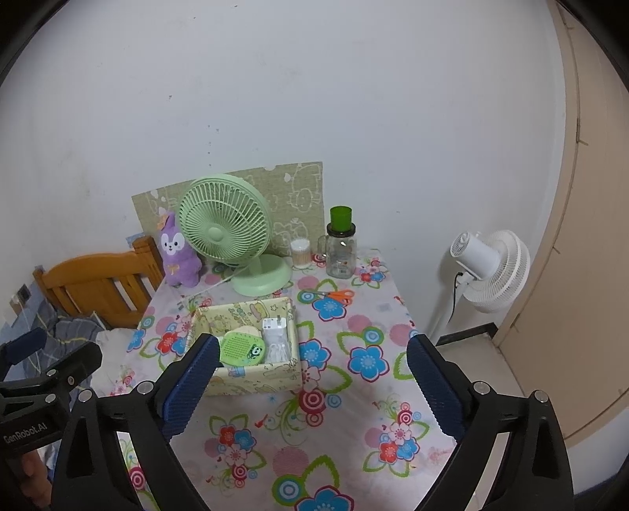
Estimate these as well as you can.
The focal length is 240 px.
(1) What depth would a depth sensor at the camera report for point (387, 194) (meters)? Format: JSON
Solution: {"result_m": 0.667}
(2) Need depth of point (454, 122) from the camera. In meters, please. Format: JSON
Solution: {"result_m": 0.528}
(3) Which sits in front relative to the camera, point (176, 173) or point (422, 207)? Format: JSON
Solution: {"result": "point (176, 173)"}
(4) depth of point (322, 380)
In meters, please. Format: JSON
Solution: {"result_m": 0.415}
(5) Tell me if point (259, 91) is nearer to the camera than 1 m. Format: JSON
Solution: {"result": true}
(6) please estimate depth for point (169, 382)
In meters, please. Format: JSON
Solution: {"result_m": 0.070}
